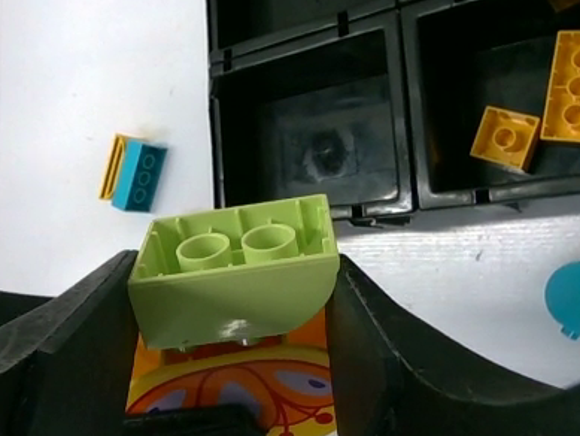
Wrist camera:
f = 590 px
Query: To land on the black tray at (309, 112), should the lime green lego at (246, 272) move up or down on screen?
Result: up
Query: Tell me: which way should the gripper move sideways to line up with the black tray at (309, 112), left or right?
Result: right
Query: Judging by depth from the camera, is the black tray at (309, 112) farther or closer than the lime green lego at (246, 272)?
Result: farther
